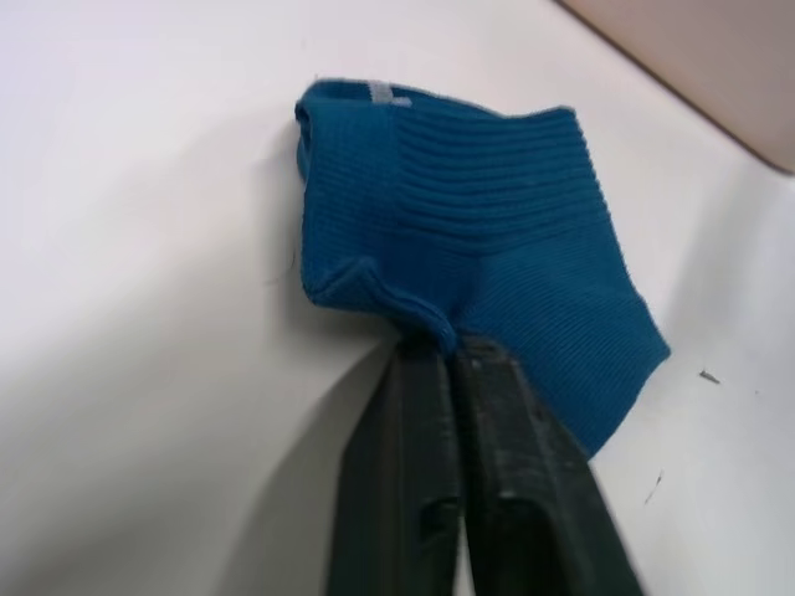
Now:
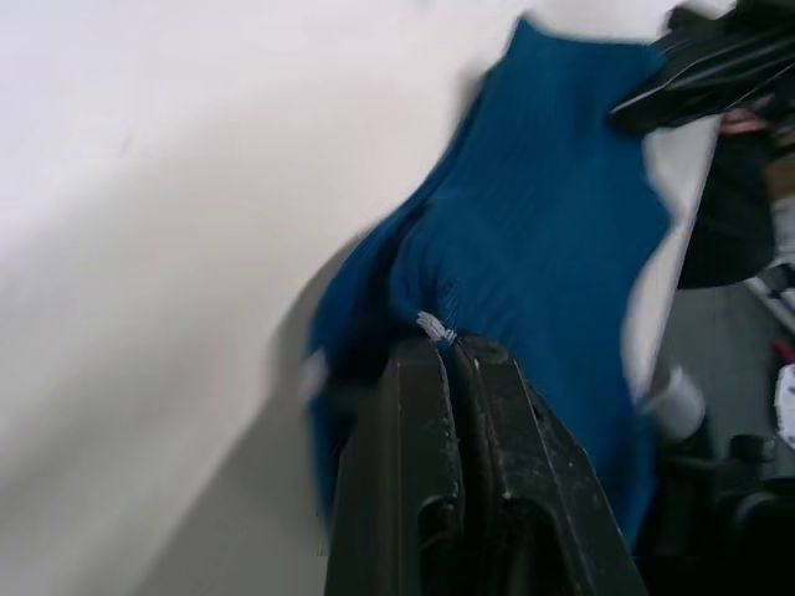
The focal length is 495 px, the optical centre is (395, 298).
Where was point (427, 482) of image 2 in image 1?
on the gripper
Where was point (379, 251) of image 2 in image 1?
moved
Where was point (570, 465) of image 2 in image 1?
on the gripper
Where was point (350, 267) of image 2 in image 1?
moved
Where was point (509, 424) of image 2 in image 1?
on the gripper
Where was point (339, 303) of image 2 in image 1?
moved
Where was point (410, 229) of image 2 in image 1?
moved
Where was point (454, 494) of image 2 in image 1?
on the gripper
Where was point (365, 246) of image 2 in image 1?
moved
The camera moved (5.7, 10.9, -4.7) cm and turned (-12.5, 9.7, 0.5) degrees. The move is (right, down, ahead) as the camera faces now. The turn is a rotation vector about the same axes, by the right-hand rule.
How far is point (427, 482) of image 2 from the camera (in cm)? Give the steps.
In image 1: it moves with the camera, so can't triangulate
Depth: about 5.7 cm
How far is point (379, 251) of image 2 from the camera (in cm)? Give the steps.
In image 1: it moved, so can't triangulate
Depth: about 11.1 cm
